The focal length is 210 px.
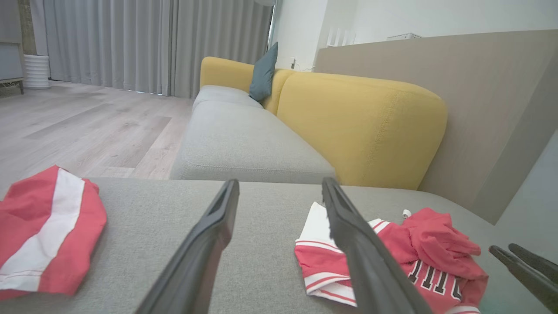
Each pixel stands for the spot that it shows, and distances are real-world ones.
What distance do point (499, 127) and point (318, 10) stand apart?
1721 mm

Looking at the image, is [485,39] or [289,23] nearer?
[485,39]

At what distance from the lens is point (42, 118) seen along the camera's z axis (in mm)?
1509

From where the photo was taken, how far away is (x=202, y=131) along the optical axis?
82.0 cm

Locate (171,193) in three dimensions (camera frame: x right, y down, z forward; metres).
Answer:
(-0.198, 0.050, 0.392)

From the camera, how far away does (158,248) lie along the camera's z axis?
0.874ft

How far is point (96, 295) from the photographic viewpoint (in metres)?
0.202

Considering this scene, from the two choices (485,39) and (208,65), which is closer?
(485,39)

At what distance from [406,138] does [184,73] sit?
11.343 feet

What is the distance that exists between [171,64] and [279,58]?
166.6 cm

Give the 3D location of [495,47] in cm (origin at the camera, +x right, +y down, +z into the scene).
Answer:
(68.7, -37.7, 63.5)

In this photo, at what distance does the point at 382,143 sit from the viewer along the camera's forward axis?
694mm

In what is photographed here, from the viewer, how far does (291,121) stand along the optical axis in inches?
53.70

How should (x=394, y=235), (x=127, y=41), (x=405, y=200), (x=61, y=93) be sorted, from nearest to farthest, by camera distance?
(x=394, y=235) → (x=405, y=200) → (x=61, y=93) → (x=127, y=41)

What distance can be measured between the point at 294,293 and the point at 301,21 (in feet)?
8.259

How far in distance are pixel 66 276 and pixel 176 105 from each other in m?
2.951

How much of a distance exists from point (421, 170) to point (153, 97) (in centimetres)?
335.1

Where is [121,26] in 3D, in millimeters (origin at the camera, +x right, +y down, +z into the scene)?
(-2175, -1926, 2819)

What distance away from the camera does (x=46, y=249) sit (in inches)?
8.17

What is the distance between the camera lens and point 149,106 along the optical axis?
2.434 meters

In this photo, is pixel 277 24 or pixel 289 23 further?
pixel 277 24

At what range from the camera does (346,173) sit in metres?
0.800

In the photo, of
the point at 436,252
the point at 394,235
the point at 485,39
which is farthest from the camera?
the point at 485,39
